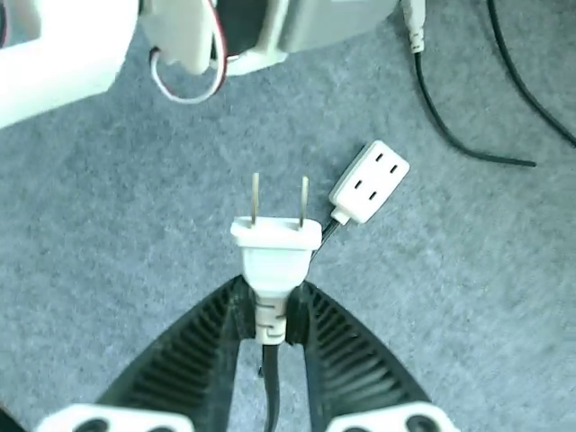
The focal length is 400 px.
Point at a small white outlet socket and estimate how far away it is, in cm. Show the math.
Pixel: (369, 179)
Edge pixels: (338, 220), (393, 150)
Size in the image = √((393 − 338)² + (220 − 150)²) = 89 px
Actual size ≈ 5.6 cm
Distance = focal length × actual size / size in the image = 400 × 5.6 / 89 = 25.2 cm
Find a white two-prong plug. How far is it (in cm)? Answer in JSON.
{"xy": [274, 243], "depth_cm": 12.2}
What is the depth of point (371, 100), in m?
0.27
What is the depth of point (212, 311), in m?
0.11
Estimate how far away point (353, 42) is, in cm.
26.3
